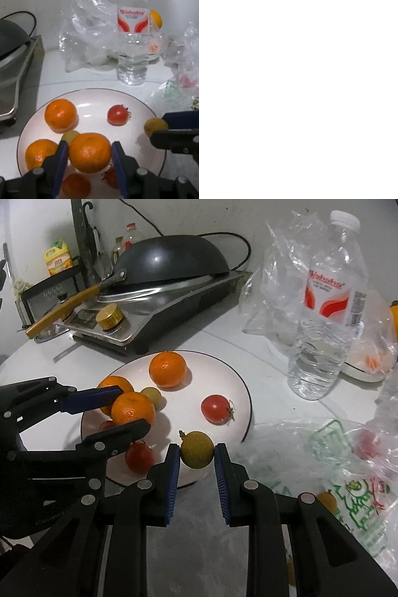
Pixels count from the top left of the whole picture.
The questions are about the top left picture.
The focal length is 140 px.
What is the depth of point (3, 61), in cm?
23.0
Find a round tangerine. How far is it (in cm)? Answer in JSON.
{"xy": [90, 152], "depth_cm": 11.0}
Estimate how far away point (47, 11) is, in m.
0.41
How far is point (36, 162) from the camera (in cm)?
11.8
